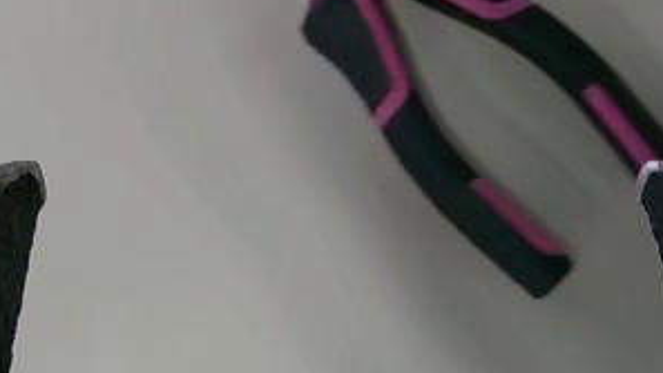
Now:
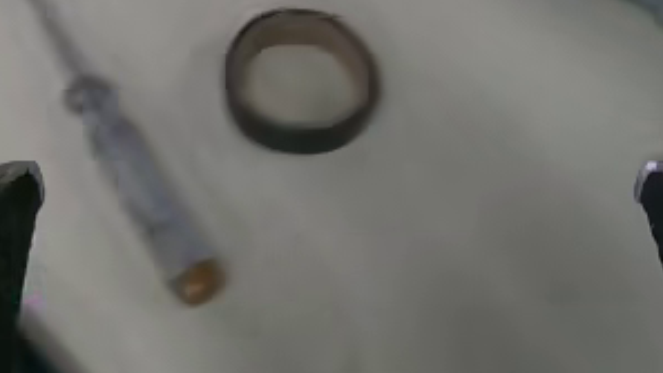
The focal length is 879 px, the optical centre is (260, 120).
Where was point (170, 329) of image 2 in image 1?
out of view
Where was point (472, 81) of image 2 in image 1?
out of view
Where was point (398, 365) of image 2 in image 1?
out of view
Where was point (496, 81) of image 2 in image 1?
out of view
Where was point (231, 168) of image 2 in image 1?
out of view
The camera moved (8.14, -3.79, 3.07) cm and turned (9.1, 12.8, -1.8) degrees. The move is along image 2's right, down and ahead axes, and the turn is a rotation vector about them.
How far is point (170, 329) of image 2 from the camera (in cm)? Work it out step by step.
In image 1: out of view, so can't triangulate
Depth by eye ≈ 21.8 cm
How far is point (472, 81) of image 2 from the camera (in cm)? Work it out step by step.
In image 1: out of view, so can't triangulate
Depth by eye ≈ 24.9 cm
